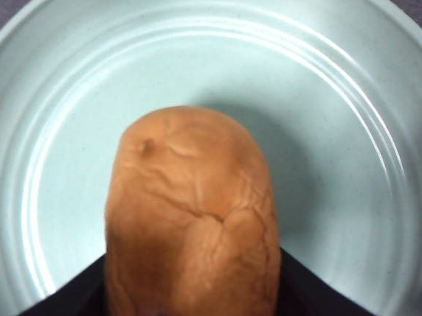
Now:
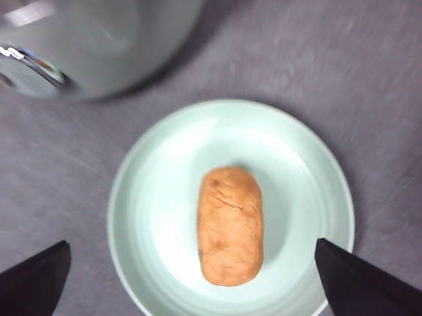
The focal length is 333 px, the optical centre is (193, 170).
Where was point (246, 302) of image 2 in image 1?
out of view
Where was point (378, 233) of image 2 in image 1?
out of view
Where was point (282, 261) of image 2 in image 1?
out of view
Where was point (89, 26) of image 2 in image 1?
out of view
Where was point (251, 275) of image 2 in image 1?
out of view
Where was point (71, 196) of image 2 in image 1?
out of view
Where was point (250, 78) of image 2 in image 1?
out of view
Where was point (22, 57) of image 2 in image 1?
out of view
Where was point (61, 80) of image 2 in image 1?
out of view
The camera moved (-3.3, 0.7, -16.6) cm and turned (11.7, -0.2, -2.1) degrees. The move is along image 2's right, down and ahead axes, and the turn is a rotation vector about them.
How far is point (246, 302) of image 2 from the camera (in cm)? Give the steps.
In image 1: out of view, so can't triangulate
Depth by eye ≈ 27.4 cm
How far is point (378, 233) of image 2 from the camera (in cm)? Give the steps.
In image 1: out of view, so can't triangulate
Depth by eye ≈ 26.9 cm
